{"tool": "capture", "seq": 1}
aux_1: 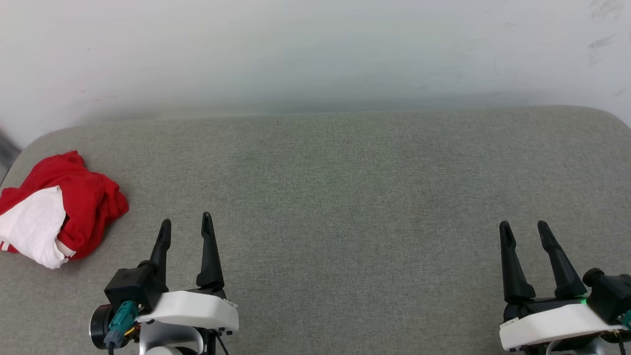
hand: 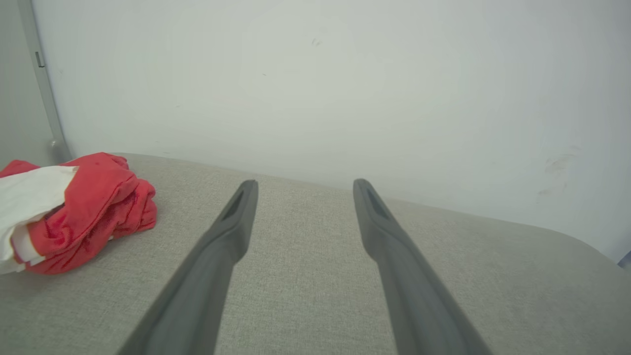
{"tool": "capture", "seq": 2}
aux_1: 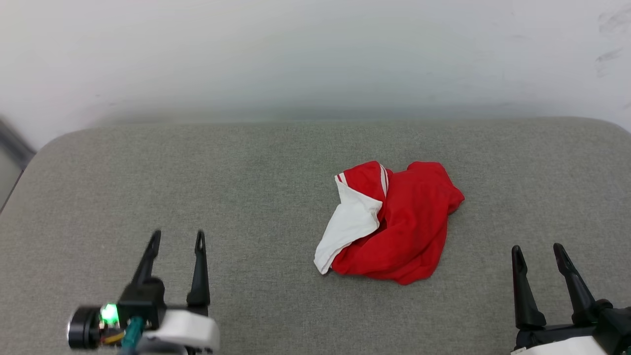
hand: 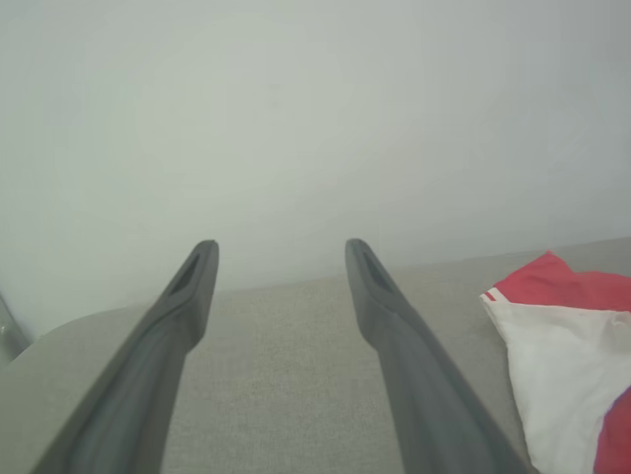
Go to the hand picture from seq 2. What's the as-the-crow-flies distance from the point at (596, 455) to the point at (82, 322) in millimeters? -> 586
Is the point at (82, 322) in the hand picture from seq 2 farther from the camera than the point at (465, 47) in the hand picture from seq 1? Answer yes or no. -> no
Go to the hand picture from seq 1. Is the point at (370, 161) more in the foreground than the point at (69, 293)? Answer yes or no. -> no
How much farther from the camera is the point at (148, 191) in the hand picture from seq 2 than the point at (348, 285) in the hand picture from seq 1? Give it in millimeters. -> 329
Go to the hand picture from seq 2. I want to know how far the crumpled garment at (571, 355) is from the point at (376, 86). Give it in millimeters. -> 495
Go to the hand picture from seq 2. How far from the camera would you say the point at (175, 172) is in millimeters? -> 595
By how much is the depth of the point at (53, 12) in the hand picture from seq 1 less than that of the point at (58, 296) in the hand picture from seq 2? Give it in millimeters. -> 146
